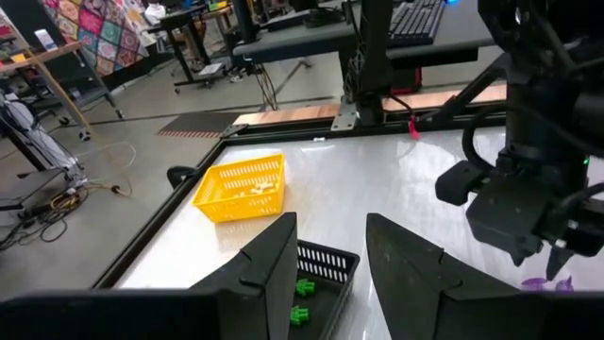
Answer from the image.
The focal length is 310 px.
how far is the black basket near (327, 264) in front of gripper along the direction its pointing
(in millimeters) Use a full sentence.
Counting only the direction the gripper points, the black basket near (327, 264) is ahead of the jaw tips by 218 mm.
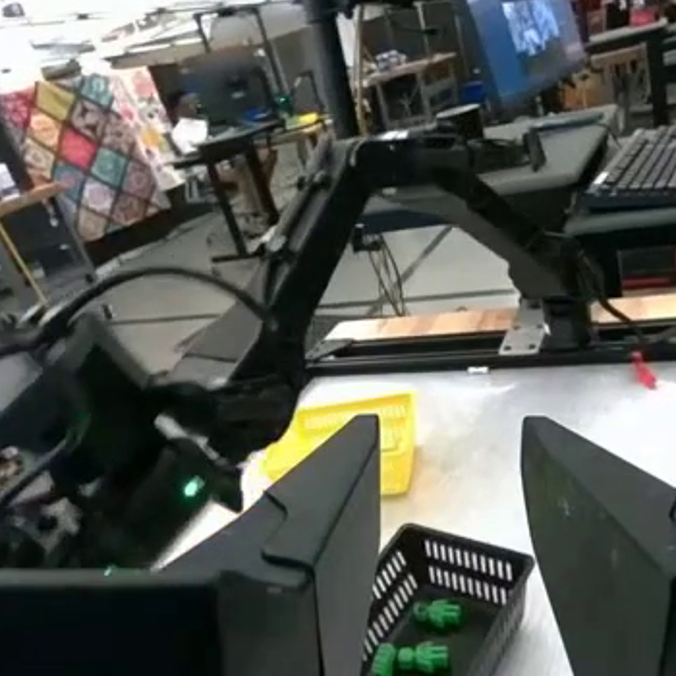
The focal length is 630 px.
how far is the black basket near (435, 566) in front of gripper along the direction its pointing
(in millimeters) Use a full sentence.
Counting only the direction the gripper points, the black basket near (435, 566) is ahead of the jaw tips by 299 mm.
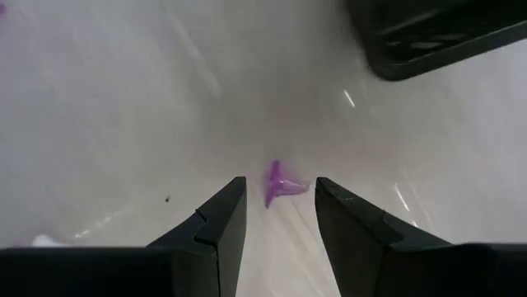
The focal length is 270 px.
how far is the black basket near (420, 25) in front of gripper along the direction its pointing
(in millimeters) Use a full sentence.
Counting only the direction the gripper points, the black basket near (420, 25) is ahead of the jaw tips by 27 mm.
